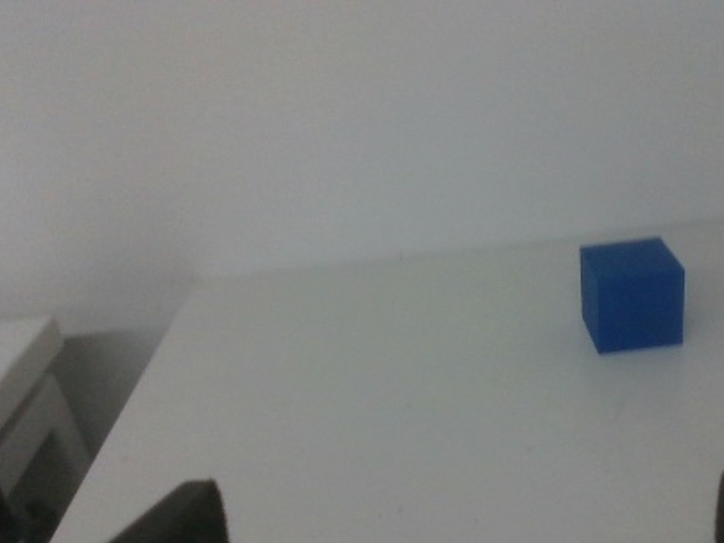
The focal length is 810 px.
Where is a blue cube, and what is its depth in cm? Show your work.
Location: (633, 276)
Endpoints: (627, 242), (639, 348)
Span in the image = sqrt((639 - 627)**2 + (348 - 242)**2) = 107 px
True span ~ 6.7 cm
Distance from the camera = focal length * true span / span in the image = 810 * 6.7 / 107 = 50.7 cm
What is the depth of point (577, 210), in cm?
64.2
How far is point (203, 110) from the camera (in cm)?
59.9
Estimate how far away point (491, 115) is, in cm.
60.4
